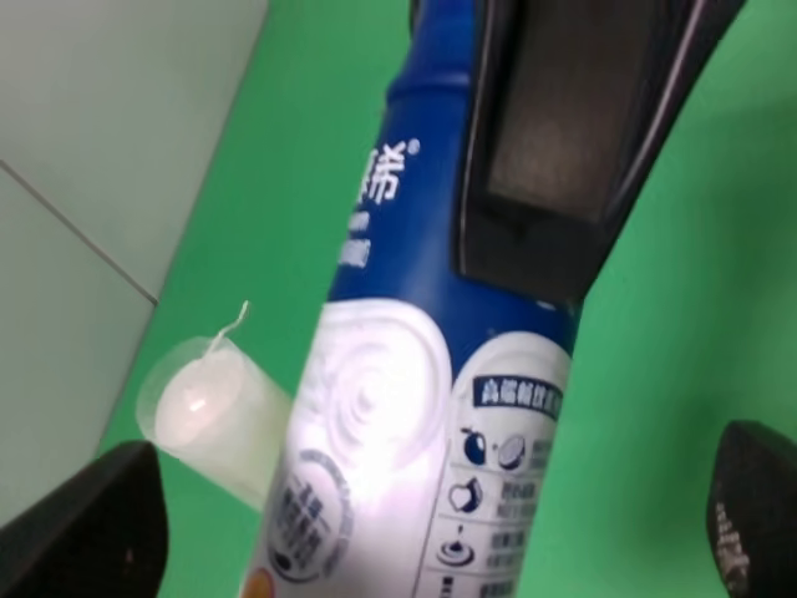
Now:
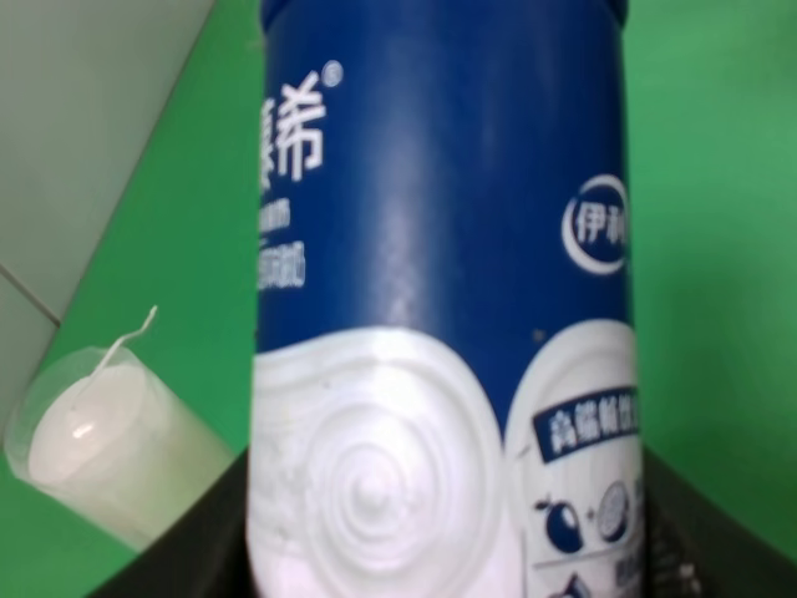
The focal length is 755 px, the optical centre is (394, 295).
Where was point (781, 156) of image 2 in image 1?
out of view
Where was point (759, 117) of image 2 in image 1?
out of view
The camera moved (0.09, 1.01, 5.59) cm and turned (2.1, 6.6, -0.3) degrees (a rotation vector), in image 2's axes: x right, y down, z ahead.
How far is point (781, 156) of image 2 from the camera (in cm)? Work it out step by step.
In image 1: out of view, so can't triangulate
Depth by eye ≈ 29.2 cm
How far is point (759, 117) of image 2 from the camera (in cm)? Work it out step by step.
In image 1: out of view, so can't triangulate
Depth by eye ≈ 30.4 cm
